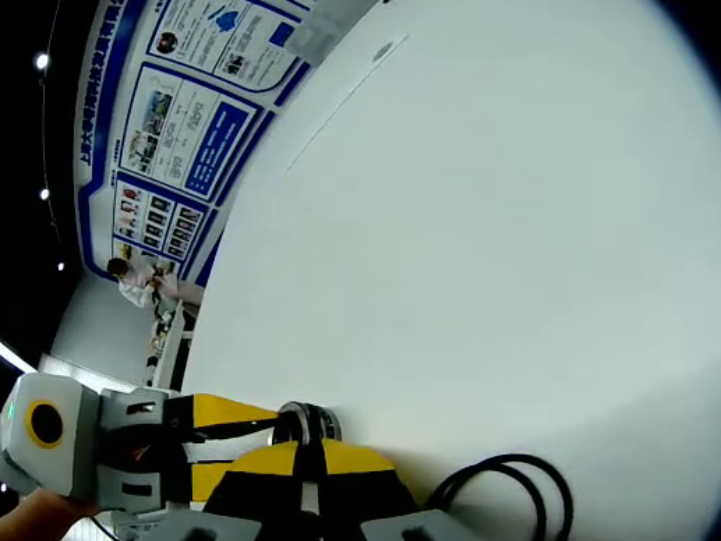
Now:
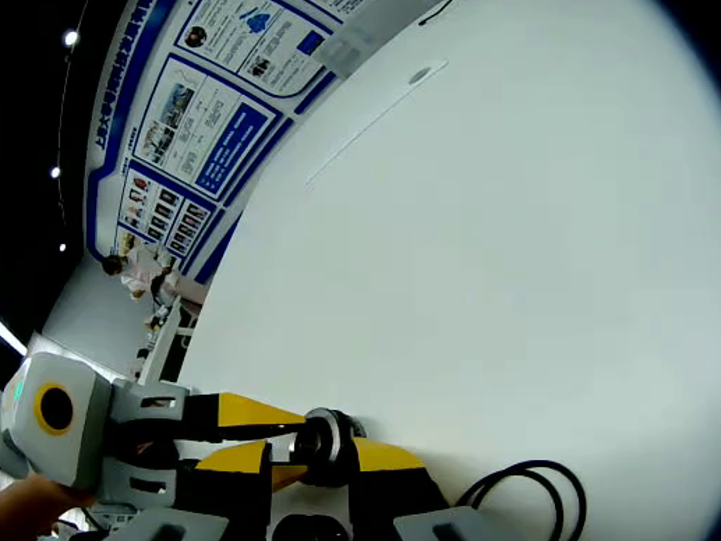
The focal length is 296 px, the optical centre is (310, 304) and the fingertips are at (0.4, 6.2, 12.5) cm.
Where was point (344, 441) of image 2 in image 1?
[313, 435]
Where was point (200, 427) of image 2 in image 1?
[179, 429]
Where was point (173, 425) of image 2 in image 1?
[157, 429]
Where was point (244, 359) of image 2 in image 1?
[236, 357]
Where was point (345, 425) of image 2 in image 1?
[314, 418]
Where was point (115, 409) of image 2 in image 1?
[104, 418]
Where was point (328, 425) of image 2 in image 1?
[298, 420]
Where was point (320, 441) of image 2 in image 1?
[291, 435]
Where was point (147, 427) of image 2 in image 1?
[133, 433]
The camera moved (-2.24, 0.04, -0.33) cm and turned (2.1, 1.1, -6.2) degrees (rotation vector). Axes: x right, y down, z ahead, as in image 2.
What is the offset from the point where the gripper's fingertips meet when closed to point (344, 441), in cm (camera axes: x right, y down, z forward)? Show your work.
Match in image 1: (313, 435)
Lens distortion: small
Corrected for the turn = (313, 435) rotated by (-2.1, -1.1, 6.2) degrees = (292, 447)
Disparity in x = 292 - 344 = -52 px
Pixels from centre = 292 - 310 = -18 px
Depth = (focal length * move right - pixels from centre * move ahead) / disparity = (296 * (-2.24) - (-18) * (-0.33)) / (-52) = (-663.04 - 5.94) / (-52) = -668.98 / (-52) = 12.9 cm
Right of the camera: about 1.6 cm
Down from the camera: about 6.5 cm
From the fingertips = (right, down, depth) - fingertips = (1.6, 6.5, 12.9) - (0.4, 6.2, 12.5) = (1.2, 0.3, 0.4) cm
Between the fingers? yes
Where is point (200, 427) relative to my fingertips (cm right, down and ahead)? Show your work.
Match in image 1: (179, 429)
Lens distortion: too large to triangulate
Depth: about 14.2 cm
Right of the camera: about -5.9 cm
Down from the camera: about 6.6 cm
From the fingertips = (right, down, depth) - fingertips = (-5.9, 6.6, 14.2) - (0.4, 6.2, 12.5) = (-6.3, 0.4, 1.7) cm
Between the fingers? no
